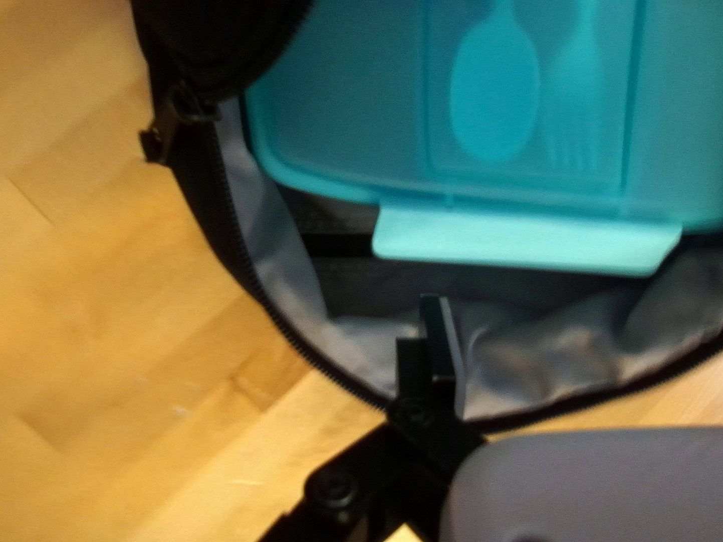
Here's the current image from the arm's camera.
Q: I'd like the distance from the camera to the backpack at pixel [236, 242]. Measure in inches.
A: Its depth is about 6.6 inches.
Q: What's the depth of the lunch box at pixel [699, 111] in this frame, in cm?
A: 21.0 centimeters or so.
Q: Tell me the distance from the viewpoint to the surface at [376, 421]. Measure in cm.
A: Looks like 29.5 centimeters.
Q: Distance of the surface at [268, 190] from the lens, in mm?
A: It's 183 millimeters away.
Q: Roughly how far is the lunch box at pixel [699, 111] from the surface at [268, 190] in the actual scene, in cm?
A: Around 17.2 centimeters, point to point.
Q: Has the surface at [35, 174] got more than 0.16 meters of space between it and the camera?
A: yep
